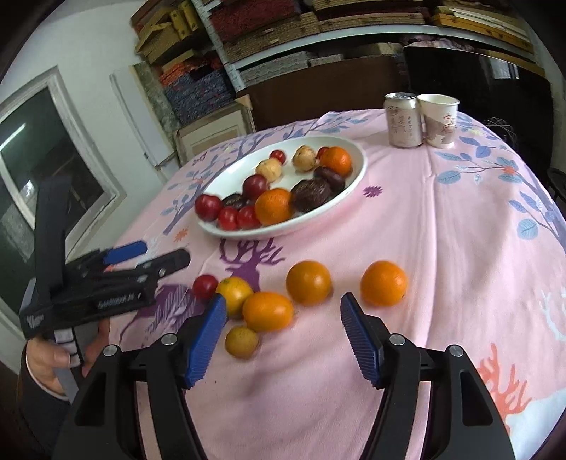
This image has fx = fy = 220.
<question>How far off is the spot at (183, 126) from whoever took this picture (meters)? Tell me briefly.</question>
<answer>The spot at (183, 126) lies at roughly 1.273 m from the camera.</answer>
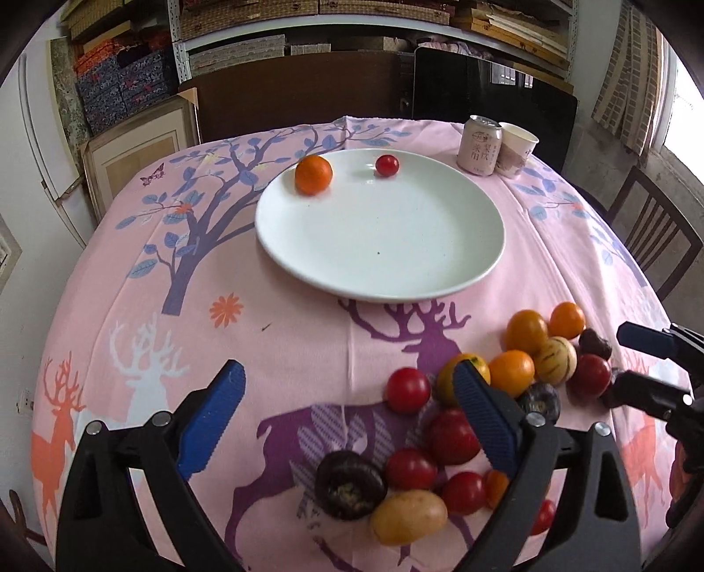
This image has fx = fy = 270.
<question>How far off is the spot at (180, 247) from whoever took this picture (meters)? Tell me briefly.</question>
<answer>The spot at (180, 247) lies at roughly 0.268 m from the camera.</answer>
